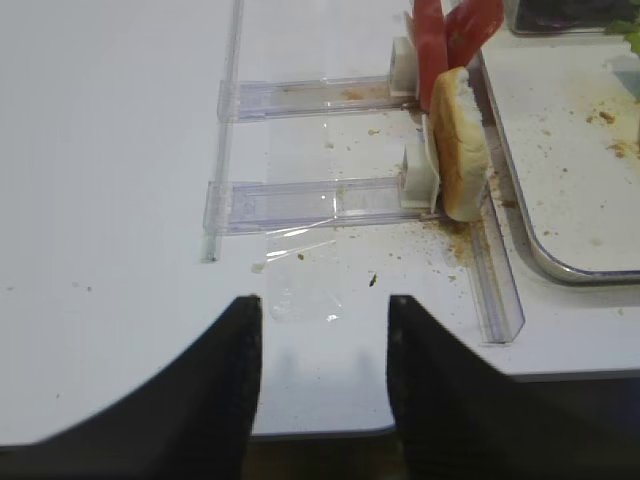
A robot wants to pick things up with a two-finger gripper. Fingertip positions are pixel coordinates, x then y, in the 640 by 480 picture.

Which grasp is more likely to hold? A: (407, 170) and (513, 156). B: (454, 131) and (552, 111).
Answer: A

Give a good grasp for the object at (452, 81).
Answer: [[416, 93], [485, 203]]

